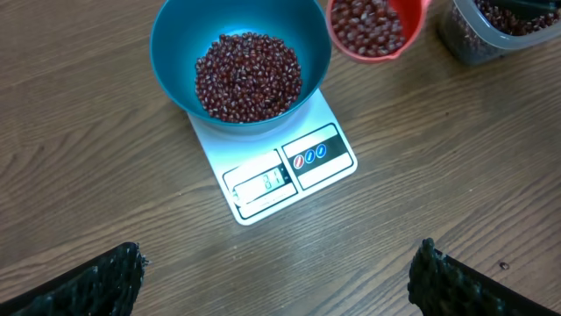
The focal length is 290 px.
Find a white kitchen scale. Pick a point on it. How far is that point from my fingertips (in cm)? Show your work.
Where the fingertips would meet: at (278, 259), depth ≈ 9.5 cm
White kitchen scale: at (275, 166), depth ≈ 31.8 cm
Ahead = object depth - fingertip depth = 31.8 - 9.5 = 22.3 cm
Right of the fingertips ≈ -0.6 cm
Down from the fingertips ≈ -2.5 cm
Straight-line distance = sqrt(ahead^2 + right^2 + down^2) = sqrt(22.3^2 + (-0.6)^2 + (-2.5)^2) = 22.4 cm
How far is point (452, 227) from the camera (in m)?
0.328
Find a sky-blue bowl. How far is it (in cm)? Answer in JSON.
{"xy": [191, 22], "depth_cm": 29.9}
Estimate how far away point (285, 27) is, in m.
0.321
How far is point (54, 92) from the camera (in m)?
0.351
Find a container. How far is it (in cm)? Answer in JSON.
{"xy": [478, 43], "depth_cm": 32.8}
